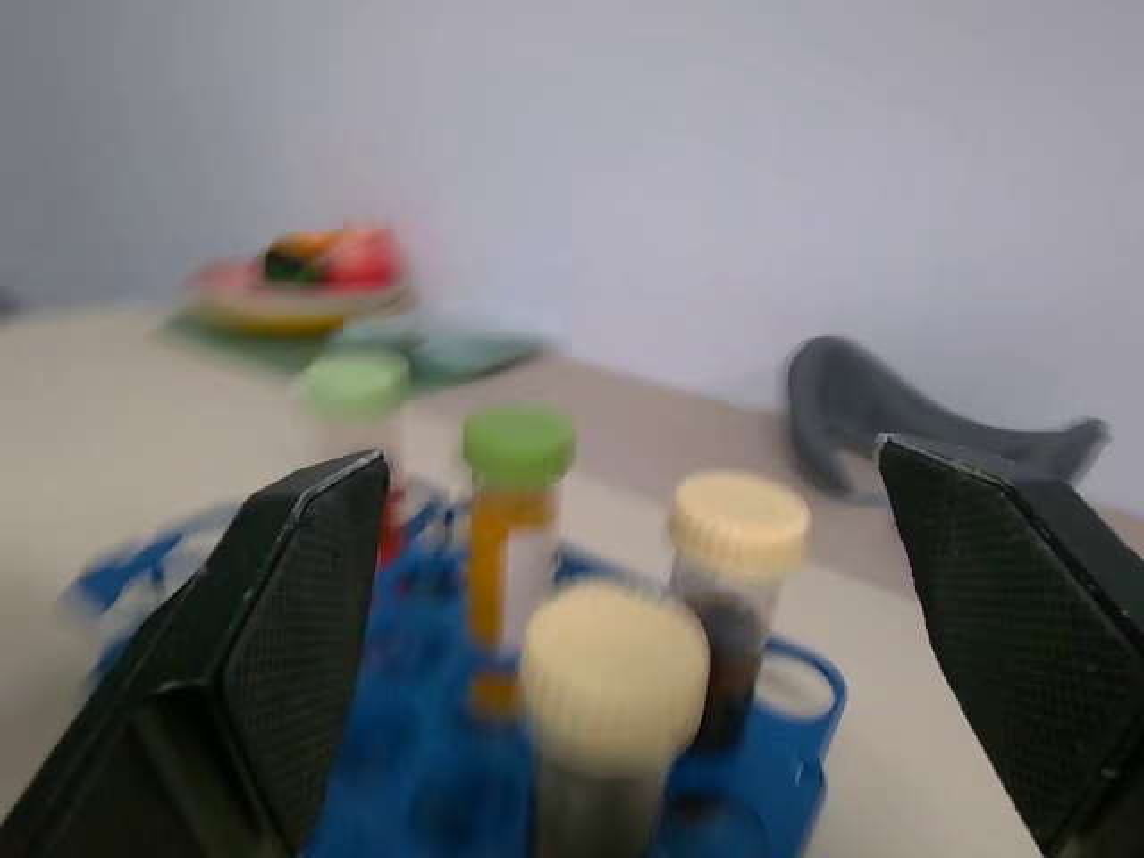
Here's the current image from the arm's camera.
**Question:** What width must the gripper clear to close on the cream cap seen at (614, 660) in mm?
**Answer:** 32

